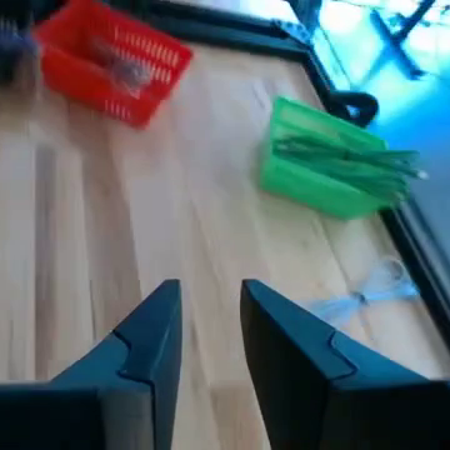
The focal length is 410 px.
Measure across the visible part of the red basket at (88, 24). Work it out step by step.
True size ≈ 15.3 cm
Edges: (39, 26), (169, 92)
Apparent size = √((169 - 39)² + (92 - 26)²) = 146 px
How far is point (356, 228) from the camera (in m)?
0.484
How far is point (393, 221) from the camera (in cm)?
49.8
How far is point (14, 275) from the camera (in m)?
0.331
